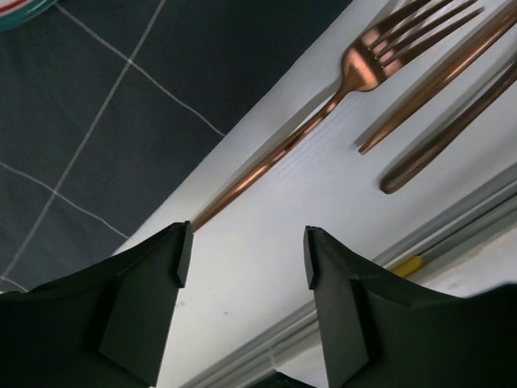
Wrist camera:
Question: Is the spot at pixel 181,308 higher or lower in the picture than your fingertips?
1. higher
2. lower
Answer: 2

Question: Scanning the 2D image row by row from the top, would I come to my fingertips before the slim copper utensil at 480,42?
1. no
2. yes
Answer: 1

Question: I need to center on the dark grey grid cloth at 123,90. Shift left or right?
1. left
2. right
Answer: 1

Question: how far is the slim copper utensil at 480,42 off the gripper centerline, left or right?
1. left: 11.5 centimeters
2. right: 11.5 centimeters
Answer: 2

